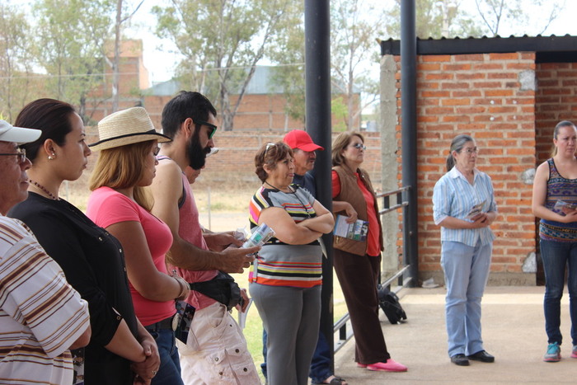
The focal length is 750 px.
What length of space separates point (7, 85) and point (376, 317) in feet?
101

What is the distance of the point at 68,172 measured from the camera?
8.03ft

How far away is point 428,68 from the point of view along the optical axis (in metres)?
9.05

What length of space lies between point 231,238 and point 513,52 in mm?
6344

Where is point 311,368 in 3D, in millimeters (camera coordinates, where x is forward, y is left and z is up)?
(5164, -161, -1202)

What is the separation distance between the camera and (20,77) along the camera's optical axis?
33.3 meters

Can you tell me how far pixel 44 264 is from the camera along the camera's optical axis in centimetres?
196

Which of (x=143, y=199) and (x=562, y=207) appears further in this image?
(x=562, y=207)

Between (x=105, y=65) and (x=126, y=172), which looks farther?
(x=105, y=65)

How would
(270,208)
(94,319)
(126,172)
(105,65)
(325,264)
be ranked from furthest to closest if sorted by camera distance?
(105,65) → (325,264) → (270,208) → (126,172) → (94,319)

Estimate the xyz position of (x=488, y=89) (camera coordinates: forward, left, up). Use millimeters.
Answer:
(8969, -2376, 1225)

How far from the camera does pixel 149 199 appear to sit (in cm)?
300

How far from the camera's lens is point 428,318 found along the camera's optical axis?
7.42 metres

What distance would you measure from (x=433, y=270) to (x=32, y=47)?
1213 inches

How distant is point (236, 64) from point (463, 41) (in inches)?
1224

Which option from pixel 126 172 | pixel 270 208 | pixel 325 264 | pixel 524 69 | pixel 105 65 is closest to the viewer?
pixel 126 172

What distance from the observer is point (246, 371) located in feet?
10.9

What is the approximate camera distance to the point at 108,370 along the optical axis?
2432 millimetres

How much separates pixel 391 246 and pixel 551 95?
289cm

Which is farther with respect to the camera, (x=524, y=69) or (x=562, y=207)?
(x=524, y=69)

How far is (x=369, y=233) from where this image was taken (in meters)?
5.50

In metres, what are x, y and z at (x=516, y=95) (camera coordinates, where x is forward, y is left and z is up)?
(8.91, -2.69, 1.15)

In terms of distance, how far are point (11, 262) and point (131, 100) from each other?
40385 millimetres
